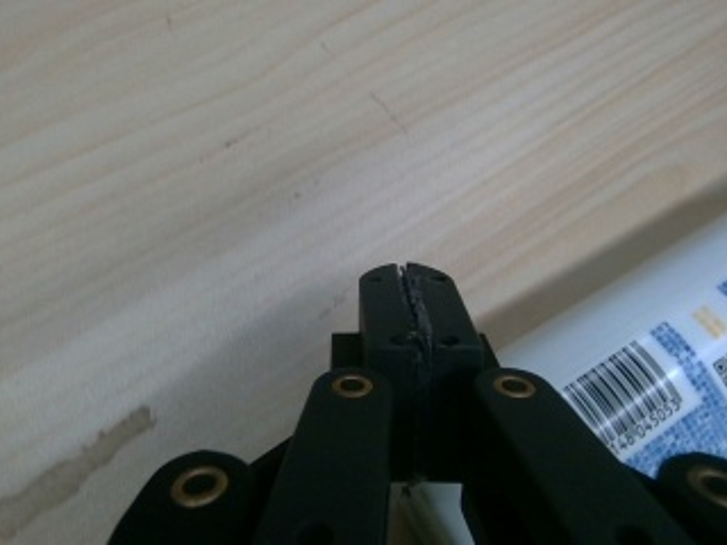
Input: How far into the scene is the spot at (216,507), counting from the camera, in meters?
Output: 0.053 meters.
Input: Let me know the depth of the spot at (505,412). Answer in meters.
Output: 0.066 meters.
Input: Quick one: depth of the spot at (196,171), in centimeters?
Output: 14.3 centimeters.
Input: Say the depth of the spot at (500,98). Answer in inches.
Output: 6.4 inches.
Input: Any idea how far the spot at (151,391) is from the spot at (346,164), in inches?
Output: 3.3 inches.
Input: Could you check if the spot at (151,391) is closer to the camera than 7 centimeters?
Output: No.
